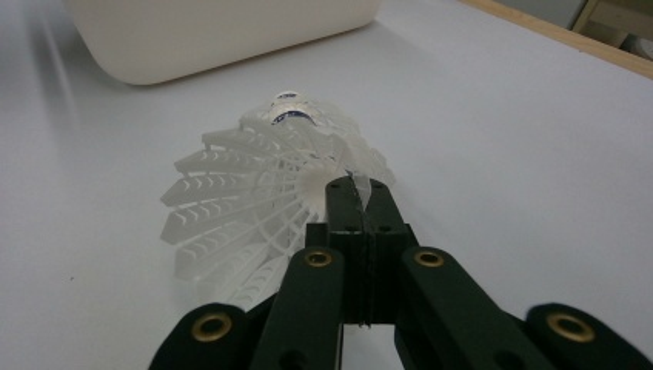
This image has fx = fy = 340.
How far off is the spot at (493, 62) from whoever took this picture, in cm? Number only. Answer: 27.8
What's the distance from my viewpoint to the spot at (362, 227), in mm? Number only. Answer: 82
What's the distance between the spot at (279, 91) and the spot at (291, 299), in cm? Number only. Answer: 20.1
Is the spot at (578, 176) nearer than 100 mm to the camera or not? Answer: No
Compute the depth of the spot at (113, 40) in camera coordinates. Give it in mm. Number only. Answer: 204
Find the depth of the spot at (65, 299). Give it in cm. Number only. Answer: 13.3
